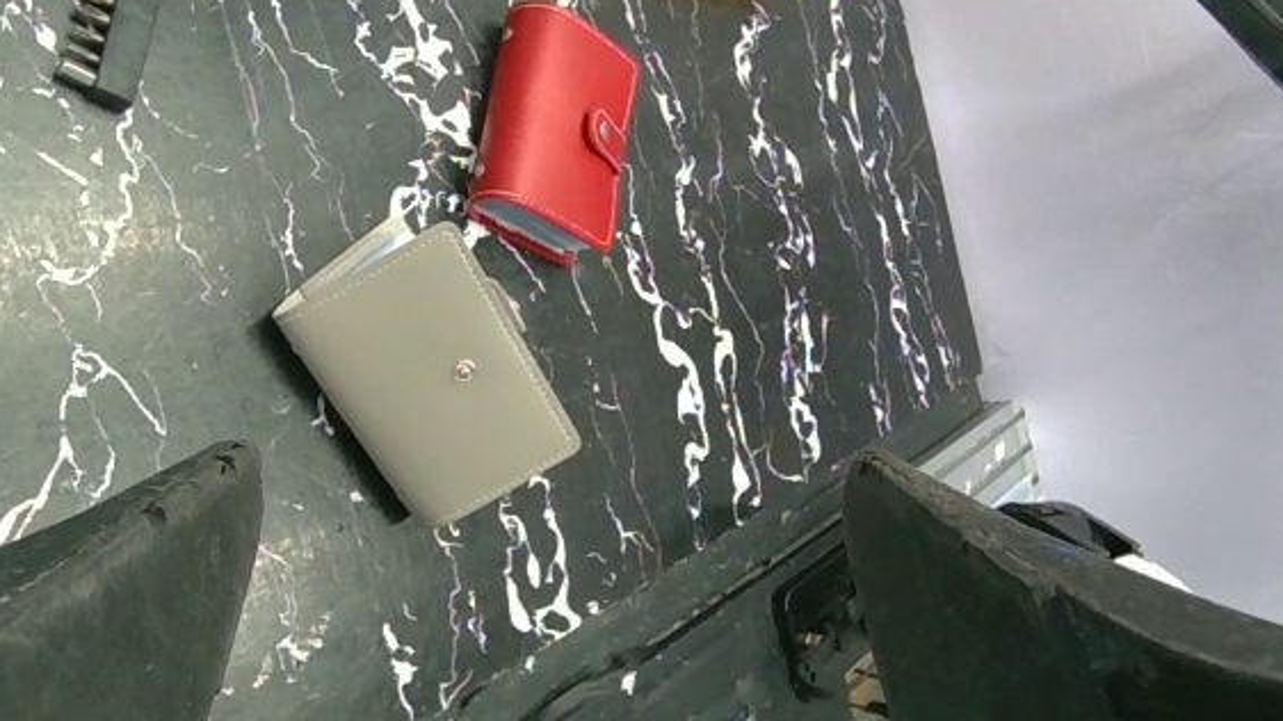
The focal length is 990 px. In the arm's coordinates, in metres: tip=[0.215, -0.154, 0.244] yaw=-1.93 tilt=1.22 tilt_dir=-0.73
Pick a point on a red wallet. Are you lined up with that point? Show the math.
Red wallet: pixel (544, 201)
Spot straight below the gripper: (42, 499)
Error right in the image ≈ 0.181 m
Error up in the image ≈ 0.134 m
Image right, in the arm's axes = (cos(yaw), sin(yaw)) = (cos(-1.93), sin(-1.93)) = (-0.352, -0.936)
Image up, in the arm's axes = (-sin(yaw), cos(yaw)) = (0.936, -0.352)
Move = error right * image right + error up * image up = 0.181 * (-0.352, -0.936) + 0.134 * (0.936, -0.352) = (0.062, -0.217) m
Target = tip + move = (0.215, -0.154) + (0.062, -0.217) = (0.277, -0.371) m
Length of the move = sqrt(0.062^2 + (-0.217)^2) = 0.226 m
Lined up (within 0.02 m)? 0.226 >= 0.02, so no
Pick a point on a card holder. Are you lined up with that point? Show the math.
Card holder: pixel (398, 320)
Spot straight below the gripper: (42, 499)
Error right in the image ≈ 0.104 m
Error up in the image ≈ 0.068 m
Image right, in the arm's axes = (cos(yaw), sin(yaw)) = (cos(-1.93), sin(-1.93)) = (-0.352, -0.936)
Image up, in the arm's axes = (-sin(yaw), cos(yaw)) = (0.936, -0.352)
Move = error right * image right + error up * image up = 0.104 * (-0.352, -0.936) + 0.068 * (0.936, -0.352) = (0.027, -0.121) m
Target = tip + move = (0.215, -0.154) + (0.027, -0.121) = (0.242, -0.275) m
Length of the move = sqrt(0.027^2 + (-0.121)^2) = 0.124 m
Lined up (within 0.02 m)? 0.124 >= 0.02, so no
